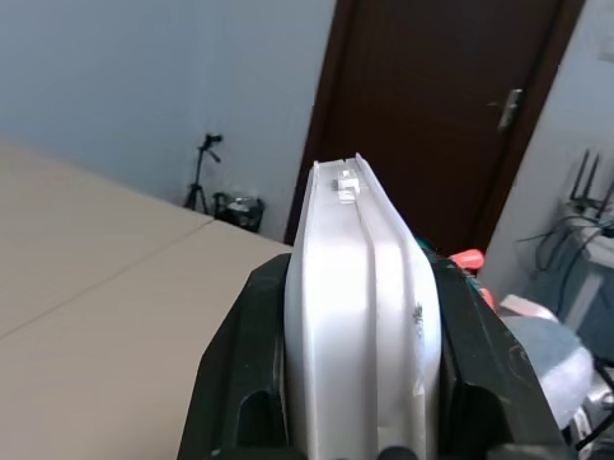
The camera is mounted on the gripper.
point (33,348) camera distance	48.4cm
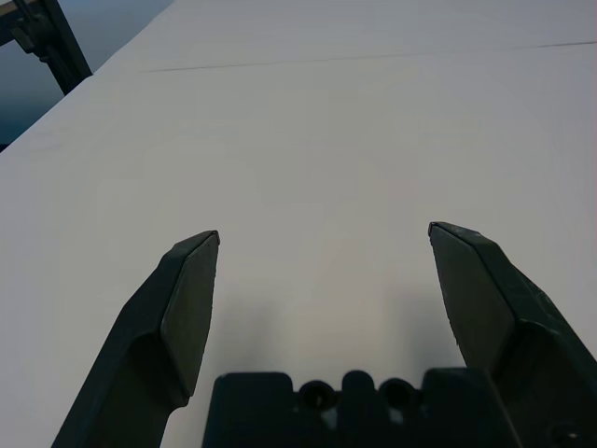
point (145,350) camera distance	7.6cm
